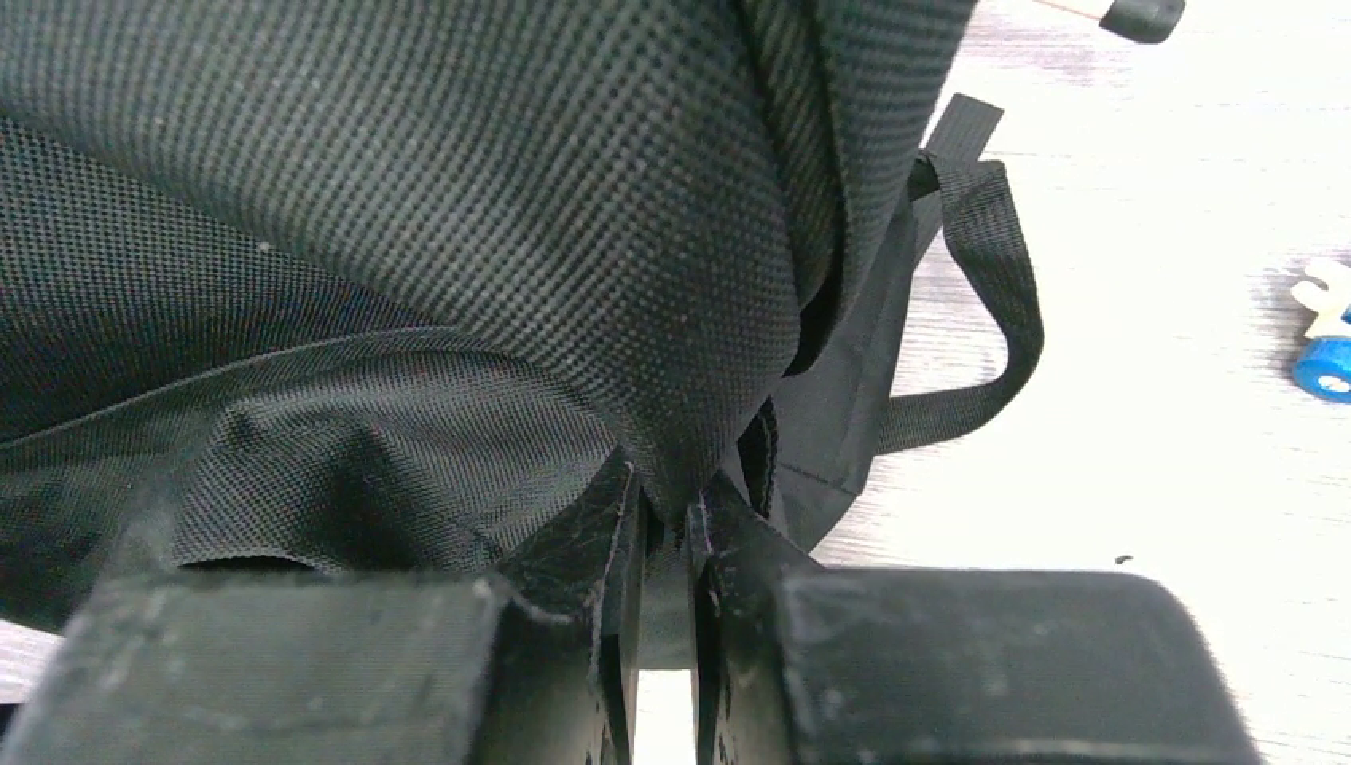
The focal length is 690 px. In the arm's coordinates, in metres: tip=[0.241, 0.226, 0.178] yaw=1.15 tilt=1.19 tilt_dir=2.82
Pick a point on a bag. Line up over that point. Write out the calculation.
Bag: at (434, 247)
Where the gripper would land: (665, 462)
Offset right in the image ≈ -0.005 m
Offset up in the image ≈ 0.010 m
Image right, in the arm's axes = (cos(yaw), sin(yaw)) = (cos(1.15), sin(1.15)) = (0.408, 0.913)
Image up, in the arm's axes = (-sin(yaw), cos(yaw)) = (-0.913, 0.408)
Move = offset right × image right + offset up × image up = -0.005 × (0.408, 0.913) + 0.010 × (-0.913, 0.408) = (-0.011, 0.000) m
New position = tip + move = (0.241, 0.226) + (-0.011, 0.000) = (0.230, 0.226) m
Distance to move = √((-0.011)² + 0.000²) = 0.011 m
Lined up before moving (within 0.02 m)? 0.011 < 0.02, so yes
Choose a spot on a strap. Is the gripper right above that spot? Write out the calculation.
Strap: at (926, 418)
Where the gripper would land: (665, 462)
Offset right in the image ≈ 0.075 m
Offset up in the image ≈ 0.046 m
Image right, in the arm's axes = (cos(yaw), sin(yaw)) = (cos(1.15), sin(1.15)) = (0.408, 0.913)
Image up, in the arm's axes = (-sin(yaw), cos(yaw)) = (-0.913, 0.408)
Move = offset right × image right + offset up × image up = 0.075 × (0.408, 0.913) + 0.046 × (-0.913, 0.408) = (-0.011, 0.087) m
New position = tip + move = (0.241, 0.226) + (-0.011, 0.087) = (0.230, 0.313) m
Distance to move = √((-0.011)² + 0.087²) = 0.088 m
Lined up (within 0.02 m)? 0.088 ≥ 0.02, so no
